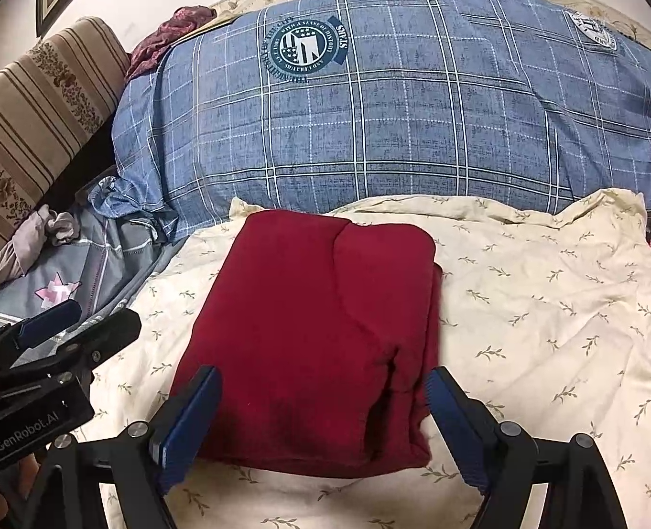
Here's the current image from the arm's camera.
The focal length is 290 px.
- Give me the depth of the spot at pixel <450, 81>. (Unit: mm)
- around 352 millimeters
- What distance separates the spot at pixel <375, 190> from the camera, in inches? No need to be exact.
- around 17 inches
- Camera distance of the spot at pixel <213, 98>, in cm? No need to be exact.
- around 46 centimeters
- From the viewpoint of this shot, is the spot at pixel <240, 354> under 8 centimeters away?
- nope
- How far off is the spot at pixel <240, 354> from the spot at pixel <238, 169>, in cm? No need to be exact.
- around 38 centimeters
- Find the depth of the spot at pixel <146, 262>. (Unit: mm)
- around 486 millimeters
